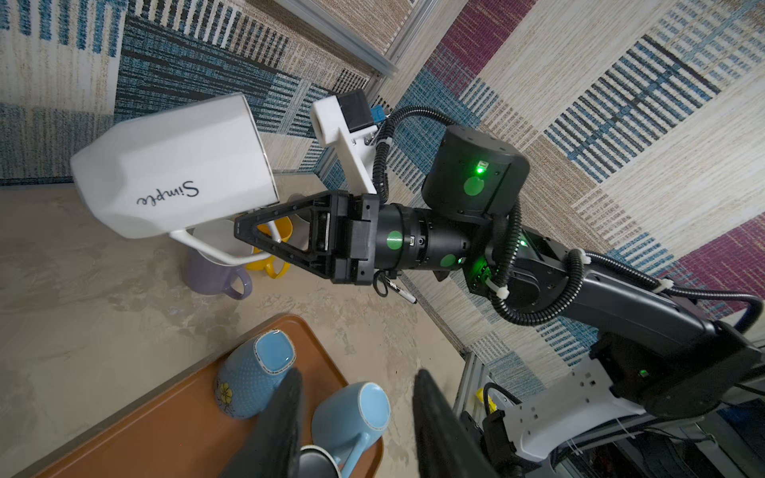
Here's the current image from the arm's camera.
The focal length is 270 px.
**To shift a zoomed-in viewing window from the mug at (x=352, y=417) over to the handle at (x=232, y=292), would the window move right or left?**
left

**In the camera image, which one lacks the other on its right side: the handle at (x=232, y=292) or the mug at (x=352, y=417)?**
the mug

